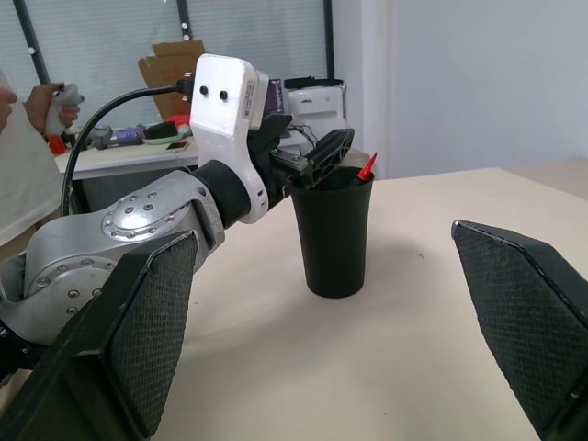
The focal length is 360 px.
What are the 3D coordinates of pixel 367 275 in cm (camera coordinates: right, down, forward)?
(8.4, 5.8, 38.6)

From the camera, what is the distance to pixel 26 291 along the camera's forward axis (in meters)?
0.182

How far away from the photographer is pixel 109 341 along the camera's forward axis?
57mm

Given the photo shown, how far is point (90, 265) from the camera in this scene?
18.6cm

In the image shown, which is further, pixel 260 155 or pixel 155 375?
pixel 260 155

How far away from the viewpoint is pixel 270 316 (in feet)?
1.107

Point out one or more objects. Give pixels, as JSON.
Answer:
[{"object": "cup", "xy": [333, 235]}]

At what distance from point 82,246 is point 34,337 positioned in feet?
0.173

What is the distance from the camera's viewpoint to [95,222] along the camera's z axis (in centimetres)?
20.4

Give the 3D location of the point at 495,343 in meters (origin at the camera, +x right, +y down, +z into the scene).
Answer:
(0.047, 0.028, 0.082)

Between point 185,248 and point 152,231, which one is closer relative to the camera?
point 185,248

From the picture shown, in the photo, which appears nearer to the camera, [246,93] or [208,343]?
[246,93]

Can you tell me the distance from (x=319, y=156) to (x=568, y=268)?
0.773ft

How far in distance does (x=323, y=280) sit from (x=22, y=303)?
234 millimetres

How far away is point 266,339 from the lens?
0.307 m

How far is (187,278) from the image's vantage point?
9.4cm

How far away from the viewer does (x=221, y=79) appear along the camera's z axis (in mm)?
221

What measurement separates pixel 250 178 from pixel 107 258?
3.90 inches
